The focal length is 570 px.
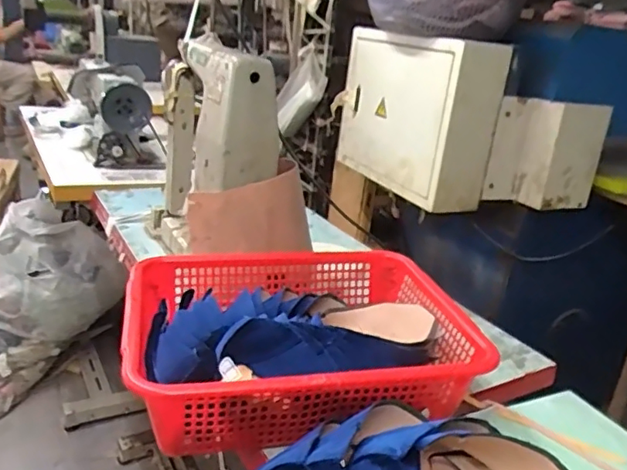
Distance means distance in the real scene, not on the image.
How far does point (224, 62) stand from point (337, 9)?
5.402 ft

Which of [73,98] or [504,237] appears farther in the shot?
[73,98]

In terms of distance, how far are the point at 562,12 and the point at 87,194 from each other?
4.348 feet

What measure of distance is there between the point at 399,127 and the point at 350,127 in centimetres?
21.2

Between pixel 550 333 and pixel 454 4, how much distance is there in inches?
35.82

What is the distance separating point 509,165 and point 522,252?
0.228 metres

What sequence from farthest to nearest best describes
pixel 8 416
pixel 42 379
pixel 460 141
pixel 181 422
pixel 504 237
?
pixel 42 379 → pixel 8 416 → pixel 504 237 → pixel 460 141 → pixel 181 422

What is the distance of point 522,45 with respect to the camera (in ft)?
4.211

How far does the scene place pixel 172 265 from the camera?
2.673 feet

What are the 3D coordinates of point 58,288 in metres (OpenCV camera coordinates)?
(-0.724, 0.152, 1.622)

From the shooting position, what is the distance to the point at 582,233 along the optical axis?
1.419 metres

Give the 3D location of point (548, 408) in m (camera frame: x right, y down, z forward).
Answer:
(0.312, 0.230, 0.764)

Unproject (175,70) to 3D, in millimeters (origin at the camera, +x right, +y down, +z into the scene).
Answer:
(-247, -295, 1027)

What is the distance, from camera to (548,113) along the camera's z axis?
1256 mm

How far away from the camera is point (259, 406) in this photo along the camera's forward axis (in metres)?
0.601

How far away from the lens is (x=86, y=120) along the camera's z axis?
5.243 feet

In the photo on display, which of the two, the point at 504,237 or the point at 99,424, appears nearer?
the point at 504,237

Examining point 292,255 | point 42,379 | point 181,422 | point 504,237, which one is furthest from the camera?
point 42,379

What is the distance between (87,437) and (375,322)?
1.163 meters

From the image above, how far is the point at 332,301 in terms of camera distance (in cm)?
80.5

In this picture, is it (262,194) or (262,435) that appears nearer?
(262,435)

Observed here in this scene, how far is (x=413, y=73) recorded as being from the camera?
1302 mm

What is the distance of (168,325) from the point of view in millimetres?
698
